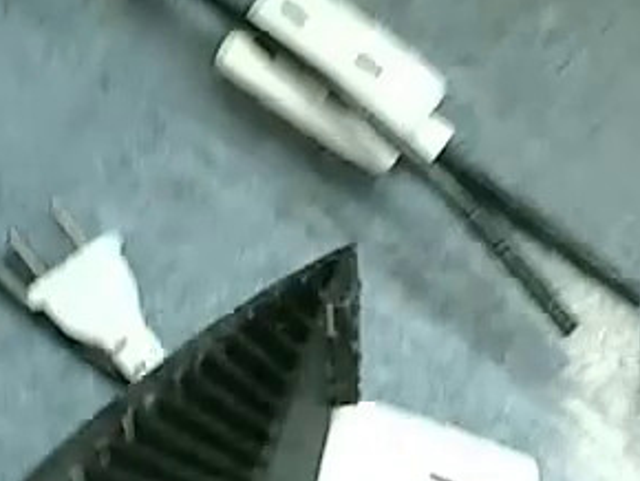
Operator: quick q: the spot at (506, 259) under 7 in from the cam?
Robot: no
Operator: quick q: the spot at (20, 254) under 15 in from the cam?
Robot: yes
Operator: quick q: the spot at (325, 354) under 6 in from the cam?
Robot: yes
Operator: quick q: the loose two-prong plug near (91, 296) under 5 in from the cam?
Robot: no
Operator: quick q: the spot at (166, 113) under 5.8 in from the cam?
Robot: no
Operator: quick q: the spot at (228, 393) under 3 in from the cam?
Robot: no
